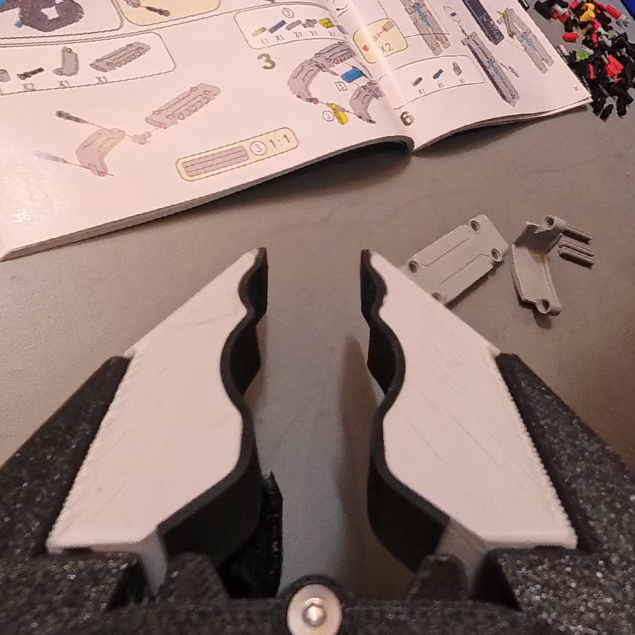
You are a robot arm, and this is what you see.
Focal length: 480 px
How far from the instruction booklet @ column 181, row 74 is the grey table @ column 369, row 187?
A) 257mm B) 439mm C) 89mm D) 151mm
C

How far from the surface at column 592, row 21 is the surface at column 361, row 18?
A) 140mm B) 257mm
B

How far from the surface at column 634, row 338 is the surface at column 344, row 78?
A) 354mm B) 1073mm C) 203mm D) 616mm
C

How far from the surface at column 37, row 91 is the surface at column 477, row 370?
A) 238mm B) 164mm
B

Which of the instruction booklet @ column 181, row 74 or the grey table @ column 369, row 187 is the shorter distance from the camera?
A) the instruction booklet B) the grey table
A

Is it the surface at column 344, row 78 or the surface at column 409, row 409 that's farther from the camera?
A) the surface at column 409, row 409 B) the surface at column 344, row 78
B

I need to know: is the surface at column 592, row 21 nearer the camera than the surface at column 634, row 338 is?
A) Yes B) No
B

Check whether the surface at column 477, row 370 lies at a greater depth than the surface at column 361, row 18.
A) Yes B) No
B

